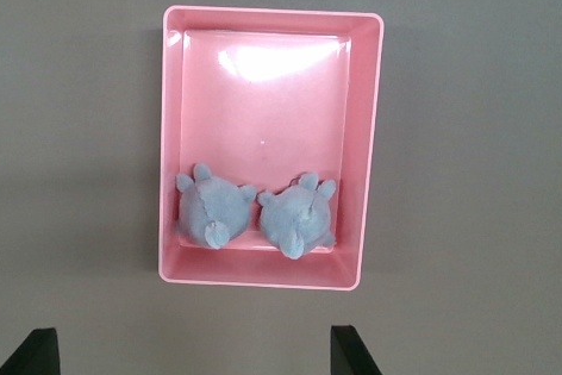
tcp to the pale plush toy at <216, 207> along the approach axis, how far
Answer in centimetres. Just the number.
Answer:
41
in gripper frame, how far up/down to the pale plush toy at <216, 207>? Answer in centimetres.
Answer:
down by 4
